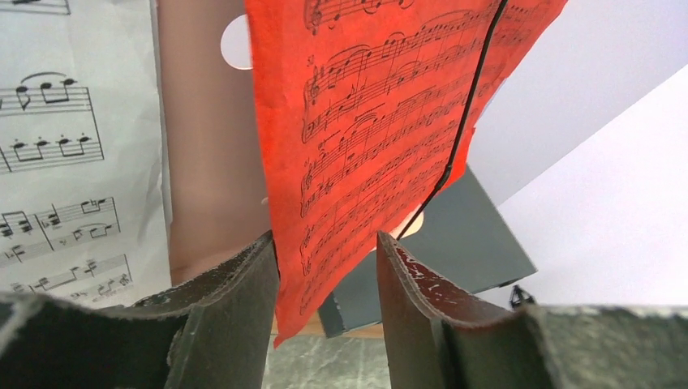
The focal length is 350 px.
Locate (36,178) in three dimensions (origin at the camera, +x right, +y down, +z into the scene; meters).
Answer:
(-0.085, -0.005, 0.096)

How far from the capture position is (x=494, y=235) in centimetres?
63.2

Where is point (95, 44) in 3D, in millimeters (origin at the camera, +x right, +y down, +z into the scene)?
(-59, -36, 83)

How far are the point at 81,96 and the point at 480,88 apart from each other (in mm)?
216

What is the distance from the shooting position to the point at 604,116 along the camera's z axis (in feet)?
2.593

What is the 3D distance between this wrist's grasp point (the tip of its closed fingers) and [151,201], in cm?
6.9

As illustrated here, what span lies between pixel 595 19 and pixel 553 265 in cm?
55.2

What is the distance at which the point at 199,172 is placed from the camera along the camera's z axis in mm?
142

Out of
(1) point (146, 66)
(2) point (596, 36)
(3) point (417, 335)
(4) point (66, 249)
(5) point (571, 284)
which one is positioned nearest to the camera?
(3) point (417, 335)

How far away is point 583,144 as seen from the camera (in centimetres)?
84.8

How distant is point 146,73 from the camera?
0.095 m

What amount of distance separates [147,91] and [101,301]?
0.107m

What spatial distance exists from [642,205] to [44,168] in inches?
37.51

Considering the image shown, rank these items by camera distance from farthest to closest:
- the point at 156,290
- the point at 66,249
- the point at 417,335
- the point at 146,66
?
the point at 156,290
the point at 66,249
the point at 146,66
the point at 417,335

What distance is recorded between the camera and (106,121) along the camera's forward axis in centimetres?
9.6

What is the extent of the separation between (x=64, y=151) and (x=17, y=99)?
0.69 inches

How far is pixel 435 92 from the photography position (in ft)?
0.599

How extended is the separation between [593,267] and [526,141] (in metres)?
0.323

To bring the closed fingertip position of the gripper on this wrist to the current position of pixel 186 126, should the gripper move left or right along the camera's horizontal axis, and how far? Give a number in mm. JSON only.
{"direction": "left", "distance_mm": 48}

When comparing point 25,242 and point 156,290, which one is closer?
point 25,242

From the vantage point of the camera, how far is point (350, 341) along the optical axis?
0.718 meters

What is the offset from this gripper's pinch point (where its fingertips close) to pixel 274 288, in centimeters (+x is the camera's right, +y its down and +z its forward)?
(-1.9, 1.6, -2.0)

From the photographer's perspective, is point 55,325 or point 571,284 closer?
point 55,325

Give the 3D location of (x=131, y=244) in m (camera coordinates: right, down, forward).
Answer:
(-0.084, 0.019, 0.138)

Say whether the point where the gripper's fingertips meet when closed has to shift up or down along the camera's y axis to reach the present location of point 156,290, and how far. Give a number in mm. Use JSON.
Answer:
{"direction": "down", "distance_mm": 28}

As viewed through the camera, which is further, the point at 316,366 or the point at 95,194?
the point at 316,366

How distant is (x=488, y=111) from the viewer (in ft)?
2.303
